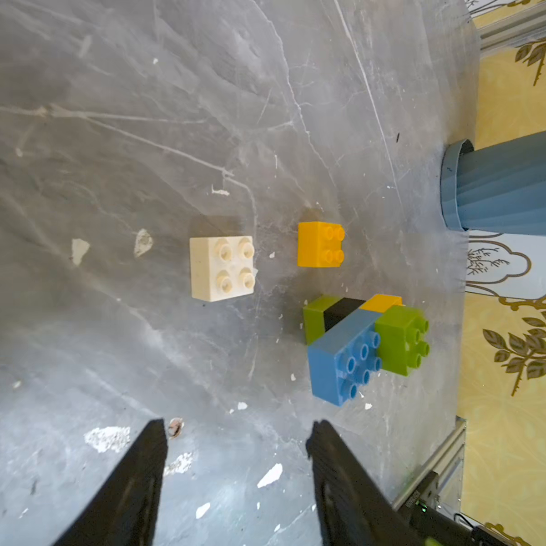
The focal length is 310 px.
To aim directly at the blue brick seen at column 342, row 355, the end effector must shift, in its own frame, down.
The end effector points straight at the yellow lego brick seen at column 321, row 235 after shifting 6.4 centimeters right and 0.7 centimeters up.
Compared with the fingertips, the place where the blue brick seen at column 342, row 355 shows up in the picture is higher.
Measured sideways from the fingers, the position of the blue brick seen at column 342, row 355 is 6.3 centimeters right.
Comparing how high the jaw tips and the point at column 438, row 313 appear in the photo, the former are lower.
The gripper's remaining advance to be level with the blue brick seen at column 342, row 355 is 7.3 centimeters.
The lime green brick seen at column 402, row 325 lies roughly 14.1 centimeters from the fingertips.
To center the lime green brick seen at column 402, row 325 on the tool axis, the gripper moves 10.5 centimeters right and 2.7 centimeters down.
